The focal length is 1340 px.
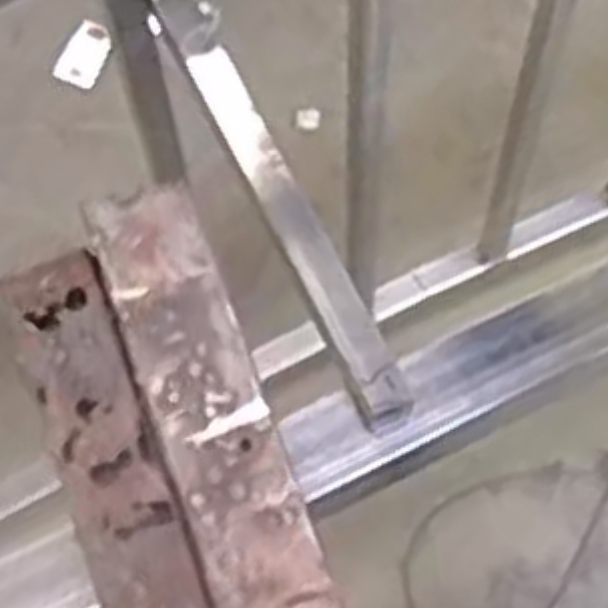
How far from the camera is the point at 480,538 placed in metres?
1.26

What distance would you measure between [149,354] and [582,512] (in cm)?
83.8

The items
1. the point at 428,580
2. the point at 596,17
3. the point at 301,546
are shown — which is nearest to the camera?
the point at 301,546

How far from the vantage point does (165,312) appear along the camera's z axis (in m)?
0.53

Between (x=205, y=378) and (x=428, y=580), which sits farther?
(x=428, y=580)

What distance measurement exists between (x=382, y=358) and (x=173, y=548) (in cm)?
12.5

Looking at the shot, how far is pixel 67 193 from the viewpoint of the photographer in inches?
59.51

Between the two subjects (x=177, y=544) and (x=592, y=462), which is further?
(x=592, y=462)

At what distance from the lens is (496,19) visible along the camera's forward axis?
1.46 m

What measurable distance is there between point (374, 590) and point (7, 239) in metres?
0.59

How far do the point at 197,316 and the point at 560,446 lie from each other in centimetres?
84.1

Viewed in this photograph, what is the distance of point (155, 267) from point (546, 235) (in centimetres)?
76.4

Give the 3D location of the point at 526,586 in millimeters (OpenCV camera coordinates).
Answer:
(210, 267, 1246)

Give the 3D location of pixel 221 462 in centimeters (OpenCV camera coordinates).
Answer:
(-3.1, 6.1, 51.0)

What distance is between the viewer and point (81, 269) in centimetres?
55.9

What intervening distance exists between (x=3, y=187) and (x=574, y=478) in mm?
691

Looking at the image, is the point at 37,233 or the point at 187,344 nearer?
the point at 187,344

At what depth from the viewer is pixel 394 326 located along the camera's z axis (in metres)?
1.30

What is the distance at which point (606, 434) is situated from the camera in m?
1.31

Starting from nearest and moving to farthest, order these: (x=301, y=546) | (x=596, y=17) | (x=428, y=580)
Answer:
(x=301, y=546), (x=428, y=580), (x=596, y=17)

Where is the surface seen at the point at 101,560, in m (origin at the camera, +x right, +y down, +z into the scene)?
(-0.079, 0.100, 0.518)

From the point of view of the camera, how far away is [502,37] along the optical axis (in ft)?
4.81

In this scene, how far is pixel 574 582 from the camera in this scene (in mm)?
1254
